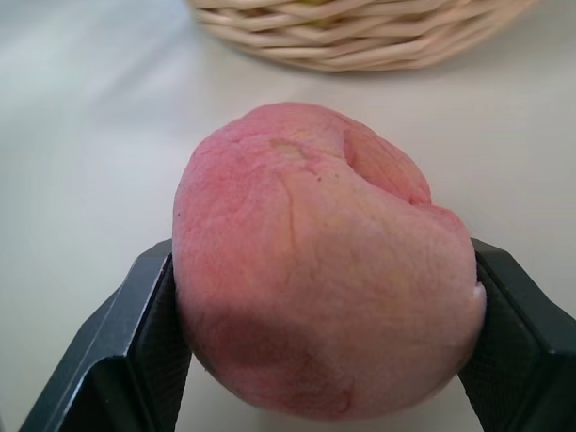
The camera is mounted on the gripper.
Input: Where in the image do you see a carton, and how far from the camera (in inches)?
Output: Can't see any carton.
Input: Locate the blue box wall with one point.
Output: Not in the image.
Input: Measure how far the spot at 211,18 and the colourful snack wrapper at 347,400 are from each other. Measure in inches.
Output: No colourful snack wrapper in view.
Input: Estimate the real-world distance between the spot at 180,357 and the round pinkish-red peach at 324,275. Measure in inches.
Output: 1.5 in.
Input: How far does the camera sit from the spot at 305,232 in inches?
Output: 2.2 in.
